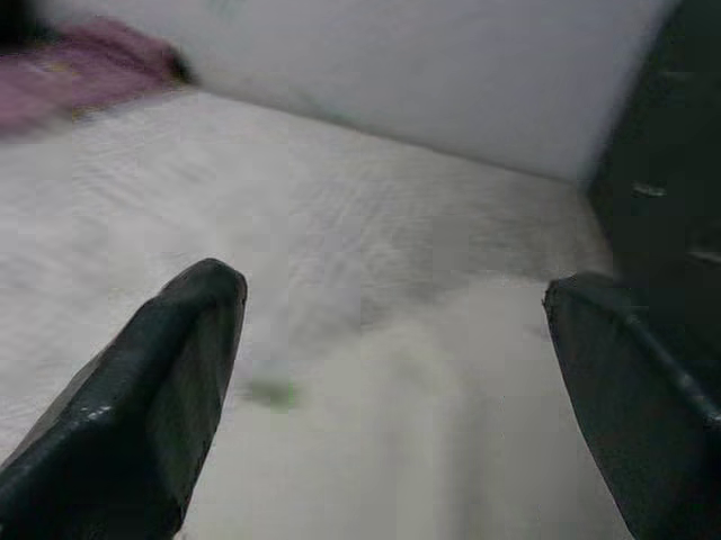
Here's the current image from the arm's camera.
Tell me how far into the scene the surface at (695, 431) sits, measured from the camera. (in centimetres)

About 6.0 cm from the camera.

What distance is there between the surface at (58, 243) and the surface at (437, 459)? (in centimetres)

It comes to 65.8 cm.

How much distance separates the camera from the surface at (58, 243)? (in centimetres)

Depth: 69.3 cm.

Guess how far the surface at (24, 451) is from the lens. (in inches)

Close to 2.1 in.

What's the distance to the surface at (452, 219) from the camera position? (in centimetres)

The surface at (452, 219) sits about 96.3 cm away.

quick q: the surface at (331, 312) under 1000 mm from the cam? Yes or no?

Yes.

